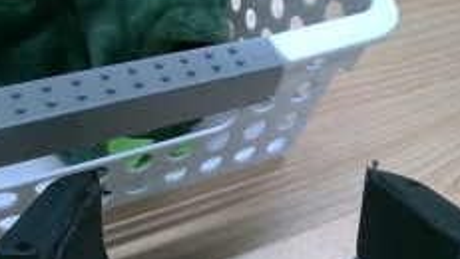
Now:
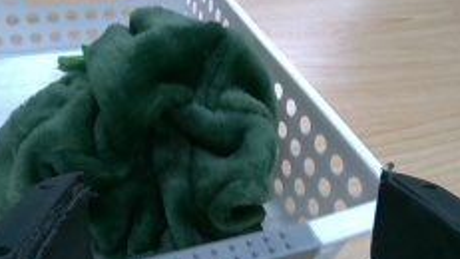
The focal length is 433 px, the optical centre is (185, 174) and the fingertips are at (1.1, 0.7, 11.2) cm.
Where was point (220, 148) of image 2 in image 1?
out of view
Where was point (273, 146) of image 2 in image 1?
out of view
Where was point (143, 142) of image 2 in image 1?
out of view
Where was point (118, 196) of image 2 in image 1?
[30, 49]
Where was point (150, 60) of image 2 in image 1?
out of view
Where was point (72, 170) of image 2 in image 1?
out of view
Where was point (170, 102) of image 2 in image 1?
out of view
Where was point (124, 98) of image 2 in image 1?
out of view
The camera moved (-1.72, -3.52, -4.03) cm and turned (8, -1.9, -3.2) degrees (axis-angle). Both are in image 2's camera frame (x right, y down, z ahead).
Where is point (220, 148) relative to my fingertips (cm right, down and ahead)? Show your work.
Match in image 1: out of view, so can't triangulate
Depth by eye ≈ 19.4 cm
Right of the camera = (x − centre x) × depth / focal length = (220 − 185) × 19.4 / 433 = 1.6 cm
Down from the camera = (y − centre y) × depth / focal length = (148 − 174) × 19.4 / 433 = -1.2 cm
From the fingertips = (right, down, depth) − fingertips = (1.6, -1.2, 19.4) − (1.1, 0.7, 11.2) = (0.5, -1.9, 8.2) cm
Between the fingers? no
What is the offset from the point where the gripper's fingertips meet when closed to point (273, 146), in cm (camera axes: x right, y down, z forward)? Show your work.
Match in image 1: out of view, so can't triangulate
Depth by eye ≈ 19.1 cm
Right of the camera = (x − centre x) × depth / focal length = (273 − 185) × 19.1 / 433 = 3.9 cm
Down from the camera = (y − centre y) × depth / focal length = (146 − 174) × 19.1 / 433 = -1.2 cm
From the fingertips = (right, down, depth) − fingertips = (3.9, -1.2, 19.1) − (1.1, 0.7, 11.2) = (2.8, -1.9, 7.9) cm
Between the fingers? no
